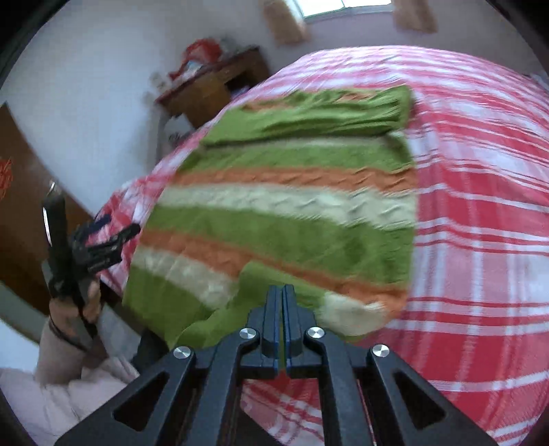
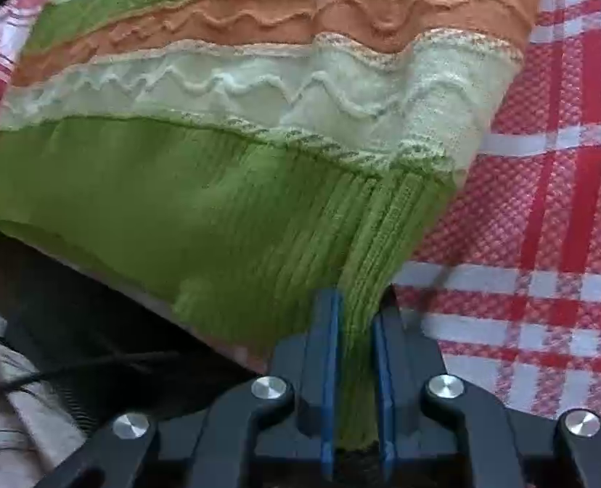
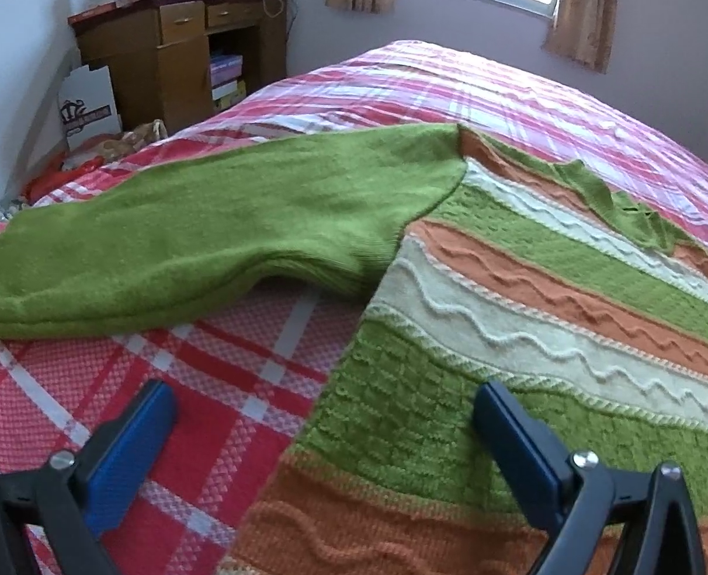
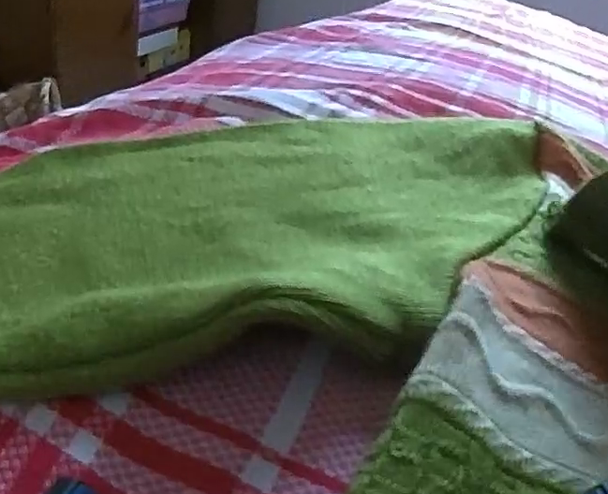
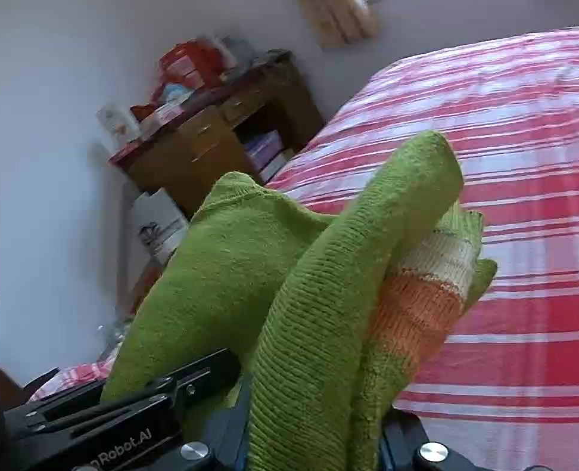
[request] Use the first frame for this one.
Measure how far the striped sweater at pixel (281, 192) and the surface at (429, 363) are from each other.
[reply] 0.220 m
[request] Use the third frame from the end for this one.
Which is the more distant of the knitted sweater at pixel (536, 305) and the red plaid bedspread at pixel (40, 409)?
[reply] The knitted sweater
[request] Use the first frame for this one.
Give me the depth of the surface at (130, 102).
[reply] 1.283 m
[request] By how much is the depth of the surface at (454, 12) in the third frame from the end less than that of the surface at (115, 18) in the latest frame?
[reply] 0.363 m
